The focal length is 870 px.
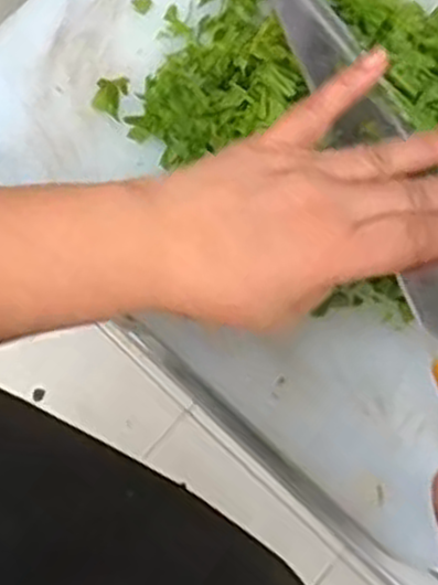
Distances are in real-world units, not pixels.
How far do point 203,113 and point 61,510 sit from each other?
280mm

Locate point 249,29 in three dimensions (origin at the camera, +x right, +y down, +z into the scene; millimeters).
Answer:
(18, -156, 510)

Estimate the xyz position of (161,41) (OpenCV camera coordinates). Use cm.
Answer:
(-3.4, -15.0, 51.2)

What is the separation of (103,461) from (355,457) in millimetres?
195

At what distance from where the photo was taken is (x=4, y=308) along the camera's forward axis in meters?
0.36

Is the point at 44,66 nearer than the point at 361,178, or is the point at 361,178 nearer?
the point at 361,178

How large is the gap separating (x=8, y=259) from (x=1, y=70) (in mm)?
192

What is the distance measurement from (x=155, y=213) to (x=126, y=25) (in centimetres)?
19.8

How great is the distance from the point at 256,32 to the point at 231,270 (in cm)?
19.5

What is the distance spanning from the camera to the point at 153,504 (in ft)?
0.99

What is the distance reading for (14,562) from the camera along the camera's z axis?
0.23 meters

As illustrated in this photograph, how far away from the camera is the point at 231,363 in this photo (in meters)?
0.47

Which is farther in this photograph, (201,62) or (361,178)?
(201,62)

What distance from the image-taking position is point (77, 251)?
1.175 ft

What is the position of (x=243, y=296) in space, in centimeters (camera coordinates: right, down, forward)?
(1.0, 0.1, 37.8)

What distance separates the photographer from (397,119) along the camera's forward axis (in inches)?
16.54

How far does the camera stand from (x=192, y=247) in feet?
1.21

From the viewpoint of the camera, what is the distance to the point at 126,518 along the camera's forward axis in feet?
0.93

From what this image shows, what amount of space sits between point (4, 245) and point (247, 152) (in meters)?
0.12

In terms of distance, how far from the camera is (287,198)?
1.229 ft

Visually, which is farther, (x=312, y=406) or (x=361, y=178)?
(x=312, y=406)
